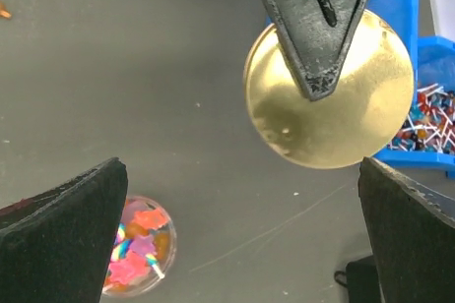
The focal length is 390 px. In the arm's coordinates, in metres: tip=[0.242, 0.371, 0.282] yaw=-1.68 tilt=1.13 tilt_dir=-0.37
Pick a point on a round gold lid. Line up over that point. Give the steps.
Round gold lid: at (329, 133)
Where the gripper would land: (117, 178)
Error right in the picture ~ 0.058 m
Error up in the picture ~ 0.017 m
Picture right, in the arm's axes = (cos(yaw), sin(yaw)) = (cos(-1.68), sin(-1.68)) = (-0.109, -0.994)
Picture up, in the arm's axes = (-sin(yaw), cos(yaw)) = (0.994, -0.109)
Move = error right * picture right + error up * picture up = 0.058 * (-0.109, -0.994) + 0.017 * (0.994, -0.109) = (0.011, -0.060) m
Goal = tip + move = (0.242, 0.371) + (0.011, -0.060) = (0.253, 0.311) m
Length of the move = sqrt(0.011**2 + (-0.060)**2) = 0.061 m
Lined up to begin with (within 0.02 m)? 0.061 >= 0.02, so no
